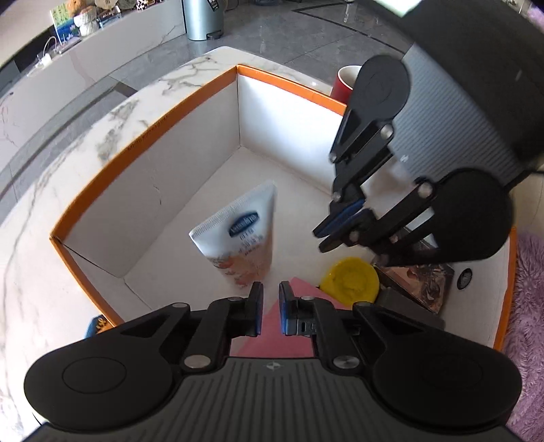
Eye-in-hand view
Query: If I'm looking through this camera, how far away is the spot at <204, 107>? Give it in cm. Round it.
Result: 19
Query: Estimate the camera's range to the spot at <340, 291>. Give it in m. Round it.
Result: 0.20
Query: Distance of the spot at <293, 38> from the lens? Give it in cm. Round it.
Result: 125
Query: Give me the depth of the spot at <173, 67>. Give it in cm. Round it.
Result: 104
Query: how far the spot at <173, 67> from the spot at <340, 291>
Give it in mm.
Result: 1325
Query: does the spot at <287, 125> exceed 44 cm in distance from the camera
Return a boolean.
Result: False
